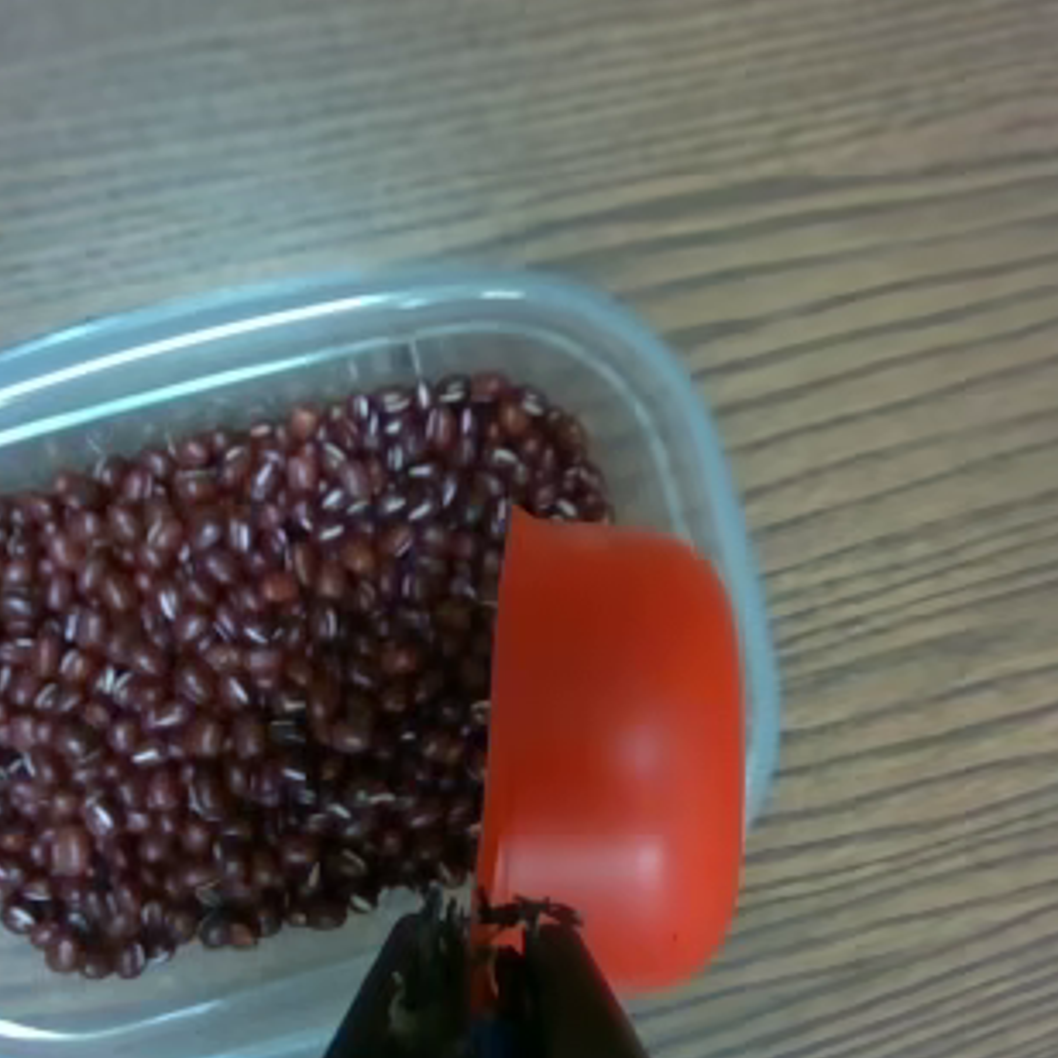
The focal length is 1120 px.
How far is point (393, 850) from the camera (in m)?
0.21
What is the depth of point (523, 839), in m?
0.12
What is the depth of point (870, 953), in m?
0.27
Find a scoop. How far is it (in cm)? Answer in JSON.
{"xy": [613, 826], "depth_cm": 12.3}
